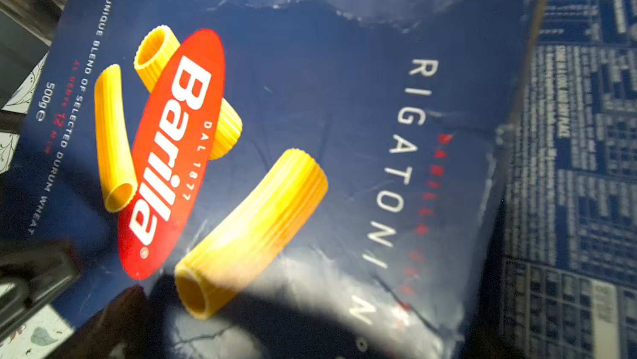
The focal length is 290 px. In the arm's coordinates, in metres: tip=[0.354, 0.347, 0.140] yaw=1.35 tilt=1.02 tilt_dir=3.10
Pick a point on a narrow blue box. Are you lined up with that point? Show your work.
Narrow blue box: at (607, 113)
Spot straight below the gripper: (290, 306)
Offset right in the picture ~ 0.125 m
Offset up in the picture ~ 0.063 m
Picture right, in the arm's axes = (cos(yaw), sin(yaw)) = (cos(1.35), sin(1.35)) = (0.219, 0.976)
Picture up, in the arm's axes = (-sin(yaw), cos(yaw)) = (-0.976, 0.219)
Move = offset right * picture right + offset up * picture up = 0.125 * (0.219, 0.976) + 0.063 * (-0.976, 0.219) = (-0.034, 0.136) m
New position = tip + move = (0.354, 0.347) + (-0.034, 0.136) = (0.320, 0.483) m
Length of the move = sqrt((-0.034)**2 + 0.136**2) = 0.140 m
Lined up (within 0.02 m)? 0.140 >= 0.02, so no
